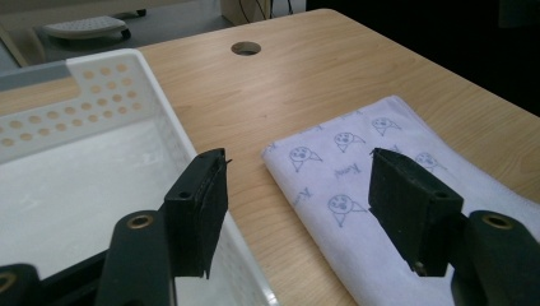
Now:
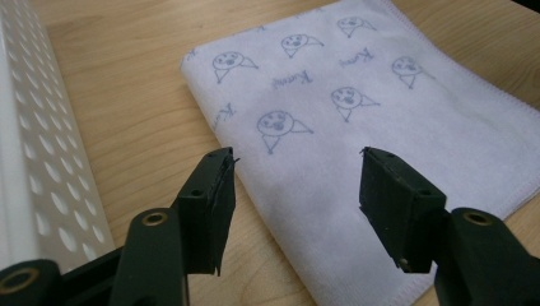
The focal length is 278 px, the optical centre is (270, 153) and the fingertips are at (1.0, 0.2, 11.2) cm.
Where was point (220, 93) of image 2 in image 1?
[299, 180]
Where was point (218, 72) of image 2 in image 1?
[295, 163]
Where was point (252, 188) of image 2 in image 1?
[327, 250]
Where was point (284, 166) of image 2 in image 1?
[351, 236]
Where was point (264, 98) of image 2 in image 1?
[330, 185]
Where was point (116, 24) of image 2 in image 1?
[202, 113]
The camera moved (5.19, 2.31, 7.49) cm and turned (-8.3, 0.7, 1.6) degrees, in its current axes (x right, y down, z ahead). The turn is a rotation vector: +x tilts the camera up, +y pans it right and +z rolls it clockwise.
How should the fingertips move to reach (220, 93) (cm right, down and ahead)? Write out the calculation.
Match in image 1: (299, 180)
Lens distortion: small
Corrected for the turn = (299, 180) rotated by (8.3, -0.7, -1.6) degrees = (296, 139)
Disparity in x = 296 − 220 = 76 px
Pixels from centre = 296 − 270 = 26 px
Depth = (focal length × move right − pixels from centre × move ahead) ÷ disparity = (278 × 5.19 − 26 × 7.49) ÷ 76 = (1442.82 − 194.74) ÷ 76 = 1248.08 ÷ 76 = 16.4 cm
Right of the camera = (x − centre x) × depth ÷ focal length = (220 − 270) × 16.4 ÷ 278 = -2.9 cm
Down from the camera = (y − centre y) × depth ÷ focal length = (93 − 153) × 16.4 ÷ 278 = -3.5 cm
Offset = (right, down, depth) − fingertips = (-2.9, -3.5, 16.4) − (1.0, 0.2, 11.2) = (-3.9, -3.7, 5.2) cm
Between the fingers? no
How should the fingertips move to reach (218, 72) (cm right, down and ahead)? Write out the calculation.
Match in image 1: (295, 163)
Lens distortion: small
Corrected for the turn = (295, 163) rotated by (8.3, -0.7, -1.6) degrees = (291, 122)
Disparity in x = 291 − 218 = 73 px
Pixels from centre = 291 − 270 = 21 px
Depth = (focal length × move right − pixels from centre × move ahead) ÷ disparity = (278 × 5.19 − 21 × 7.49) ÷ 73 = (1442.82 − 157.29) ÷ 73 = 1285.53 ÷ 73 = 17.6 cm
Right of the camera = (x − centre x) × depth ÷ focal length = (218 − 270) × 17.6 ÷ 278 = -3.3 cm
Down from the camera = (y − centre y) × depth ÷ focal length = (72 − 153) × 17.6 ÷ 278 = -5.1 cm
Offset = (right, down, depth) − fingertips = (-3.3, -5.1, 17.6) − (1.0, 0.2, 11.2) = (-4.3, -5.3, 6.4) cm
Between the fingers? no
